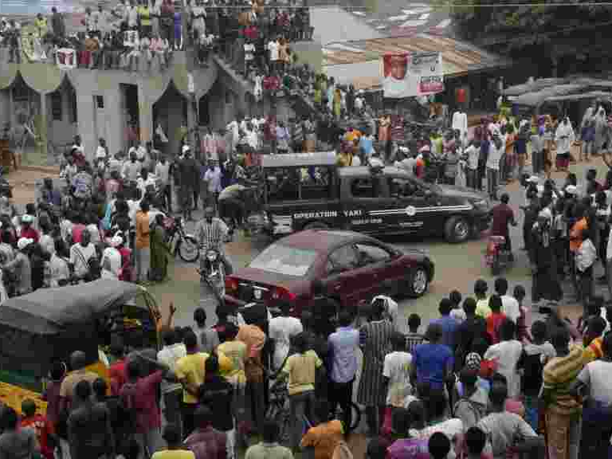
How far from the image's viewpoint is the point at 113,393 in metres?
10.7

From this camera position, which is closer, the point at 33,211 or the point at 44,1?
the point at 33,211

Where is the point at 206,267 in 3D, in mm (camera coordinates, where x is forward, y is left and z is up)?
(17838, 1629, -621)

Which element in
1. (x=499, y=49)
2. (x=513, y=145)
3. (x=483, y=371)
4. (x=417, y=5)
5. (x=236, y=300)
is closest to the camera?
(x=483, y=371)

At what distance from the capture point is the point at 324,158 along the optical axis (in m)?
19.6

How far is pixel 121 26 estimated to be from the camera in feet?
100

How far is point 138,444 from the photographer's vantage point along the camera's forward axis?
10.4 metres

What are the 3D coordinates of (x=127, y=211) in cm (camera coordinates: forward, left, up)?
(1871, 307, 31)

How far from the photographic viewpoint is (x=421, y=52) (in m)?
30.8

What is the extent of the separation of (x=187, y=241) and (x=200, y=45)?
38.7 feet

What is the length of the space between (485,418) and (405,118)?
75.8 ft

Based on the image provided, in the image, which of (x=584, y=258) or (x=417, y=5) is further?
(x=417, y=5)

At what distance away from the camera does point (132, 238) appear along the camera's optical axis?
18552 millimetres

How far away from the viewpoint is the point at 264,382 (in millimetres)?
11459

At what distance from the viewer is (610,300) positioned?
16.3 metres

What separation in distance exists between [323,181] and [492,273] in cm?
351

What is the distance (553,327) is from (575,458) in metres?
1.38

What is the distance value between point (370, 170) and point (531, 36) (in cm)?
2503

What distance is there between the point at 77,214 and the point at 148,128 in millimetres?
13514

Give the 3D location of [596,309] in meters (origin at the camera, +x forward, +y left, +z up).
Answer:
(11.70, -3.12, -0.86)

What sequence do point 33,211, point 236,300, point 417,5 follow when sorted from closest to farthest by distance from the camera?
point 236,300, point 33,211, point 417,5

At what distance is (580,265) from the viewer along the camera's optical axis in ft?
52.3

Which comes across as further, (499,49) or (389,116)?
(499,49)
